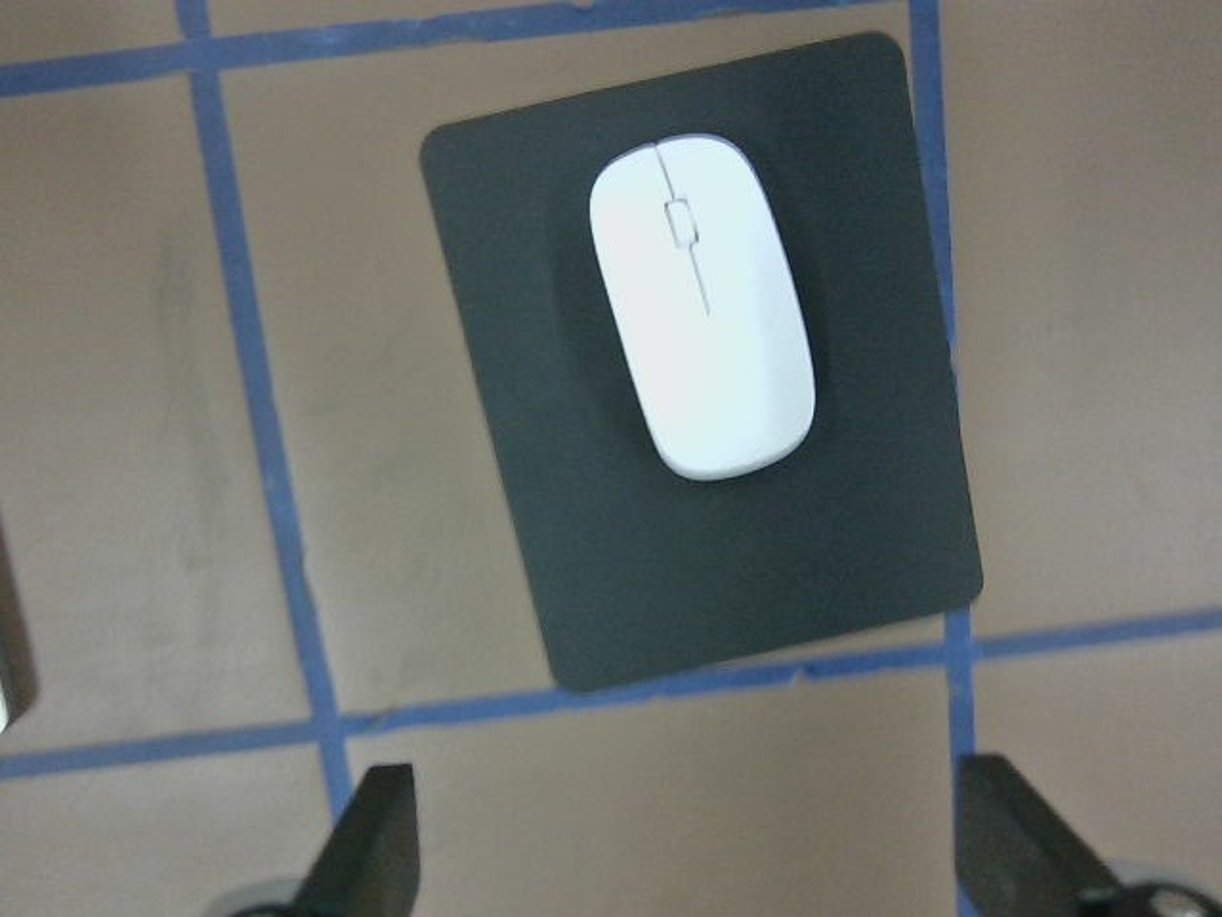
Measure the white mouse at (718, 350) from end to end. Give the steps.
Physical size ≈ 11.2 cm
Endpoints: (658, 143), (752, 468)
Apparent size = √((752 - 658)² + (468 - 143)²) = 338 px
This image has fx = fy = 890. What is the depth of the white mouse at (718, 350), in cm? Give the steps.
Depth = focal length · physical size / apparent size = 890 · 11.2 / 338 = 29.5 cm
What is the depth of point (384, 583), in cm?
32.2
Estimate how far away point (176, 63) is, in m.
0.29
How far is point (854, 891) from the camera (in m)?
0.35
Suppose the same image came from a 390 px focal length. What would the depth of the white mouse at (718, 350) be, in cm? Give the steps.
Depth = focal length · physical size / apparent size = 390 · 11.2 / 338 = 12.9 cm
